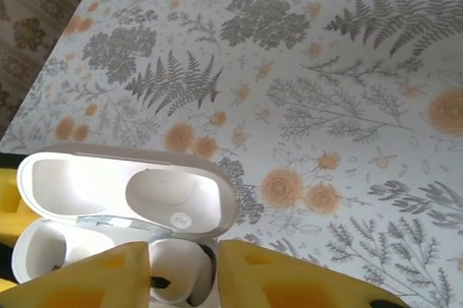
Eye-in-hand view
Input: Should the lid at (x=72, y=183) go left or right if it is to be horizontally centred in this photo?
Output: Right.
Input: Is the lid too wide to fit between gripper fingers opened all the way to 10mm?
Output: Yes.
